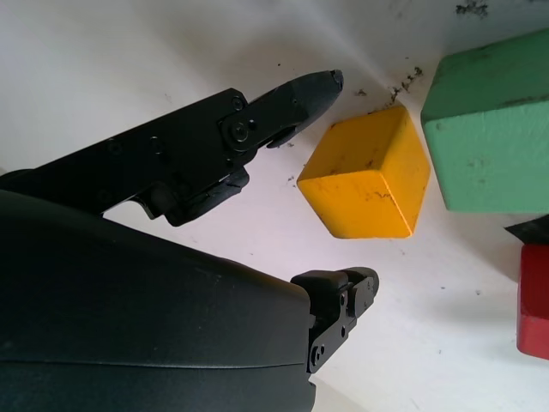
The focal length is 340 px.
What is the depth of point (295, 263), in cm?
35.5
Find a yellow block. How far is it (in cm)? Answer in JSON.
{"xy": [365, 184], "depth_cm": 14.7}
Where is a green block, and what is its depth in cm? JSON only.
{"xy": [489, 132], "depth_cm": 11.5}
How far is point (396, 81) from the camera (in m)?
0.165
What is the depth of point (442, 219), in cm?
22.1
